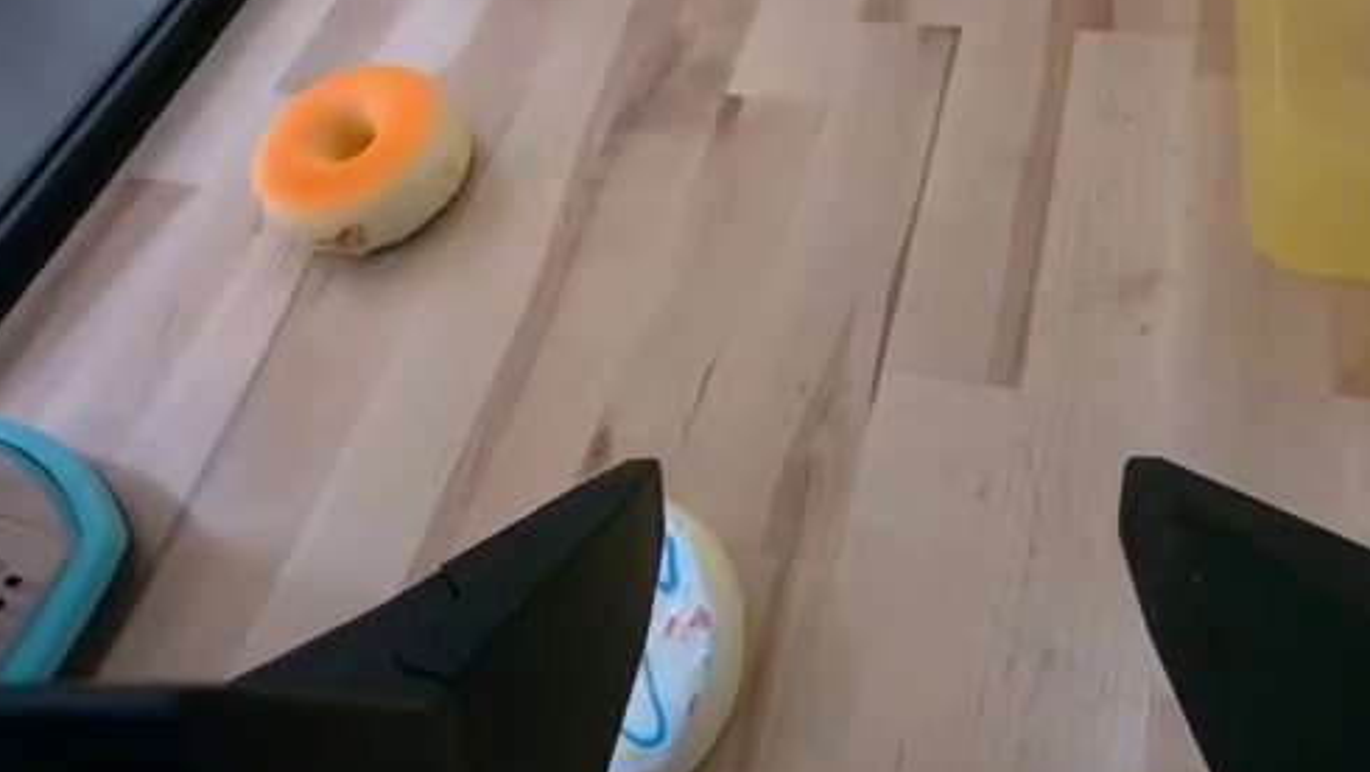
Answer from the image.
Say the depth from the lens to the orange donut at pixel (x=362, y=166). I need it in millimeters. Close to 334 mm.
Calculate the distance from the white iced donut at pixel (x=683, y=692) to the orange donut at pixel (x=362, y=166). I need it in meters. Around 0.232 m, point to point.
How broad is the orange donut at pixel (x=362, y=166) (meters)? The orange donut at pixel (x=362, y=166): about 0.078 m.
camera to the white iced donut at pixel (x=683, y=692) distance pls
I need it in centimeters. About 22.0 cm.
